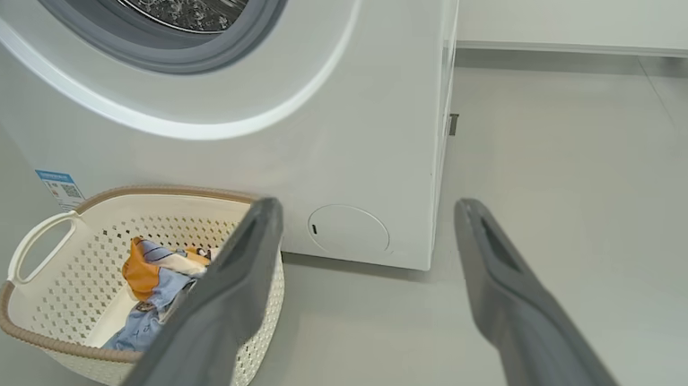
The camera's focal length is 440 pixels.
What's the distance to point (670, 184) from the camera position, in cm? roughly 71.8 centimeters
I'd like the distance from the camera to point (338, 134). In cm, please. roughly 46.9 centimeters
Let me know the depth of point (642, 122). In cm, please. roughly 86.0 centimeters
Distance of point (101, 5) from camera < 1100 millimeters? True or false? true
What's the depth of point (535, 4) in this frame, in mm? roughly 939 millimeters
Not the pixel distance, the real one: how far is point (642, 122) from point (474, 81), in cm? roughly 36.2 centimeters
